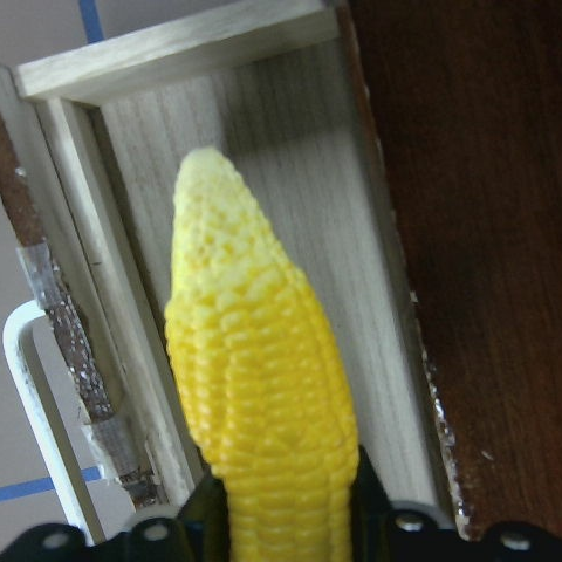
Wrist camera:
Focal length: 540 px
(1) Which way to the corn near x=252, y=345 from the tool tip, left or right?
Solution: Left.
